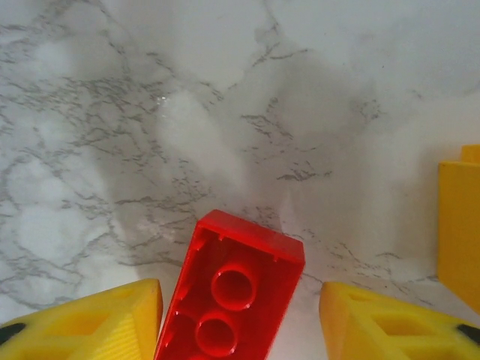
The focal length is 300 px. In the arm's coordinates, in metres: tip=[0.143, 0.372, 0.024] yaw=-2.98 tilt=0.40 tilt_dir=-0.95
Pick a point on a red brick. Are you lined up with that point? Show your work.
Red brick: at (240, 293)
Spot straight below the gripper: (241, 296)
Gap right in the picture ≈ 0.001 m
Gap up in the picture ≈ 0.004 m
Picture right, in the arm's axes = (cos(yaw), sin(yaw)) = (cos(-2.98), sin(-2.98)) = (-0.987, -0.161)
Picture up, in the arm's axes = (-sin(yaw), cos(yaw)) = (0.161, -0.987)
Move = gap right × picture right + gap up × picture up = 0.001 × (-0.987, -0.161) + 0.004 × (0.161, -0.987) = (0.000, -0.004) m
Target = tip + move = (0.143, 0.372) + (0.000, -0.004) = (0.143, 0.368) m
Length of the move = √(0.000² + (-0.004)²) = 0.004 m
Lined up (within 0.02 m)? 0.004 < 0.02, so yes
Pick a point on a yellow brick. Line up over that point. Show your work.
Yellow brick: at (459, 226)
Spot straight below the gripper: (241, 296)
Gap right in the picture ≈ 0.061 m
Gap up in the picture ≈ 0.025 m
Picture right, in the arm's axes = (cos(yaw), sin(yaw)) = (cos(-2.98), sin(-2.98)) = (-0.987, -0.161)
Picture up, in the arm's axes = (-sin(yaw), cos(yaw)) = (0.161, -0.987)
Move = gap right × picture right + gap up × picture up = 0.061 × (-0.987, -0.161) + 0.025 × (0.161, -0.987) = (-0.056, -0.034) m
Target = tip + move = (0.143, 0.372) + (-0.056, -0.034) = (0.087, 0.338) m
Length of the move = √((-0.056)² + (-0.034)²) = 0.066 m
Already lined up (within 0.02 m)? 0.066 ≥ 0.02, so no
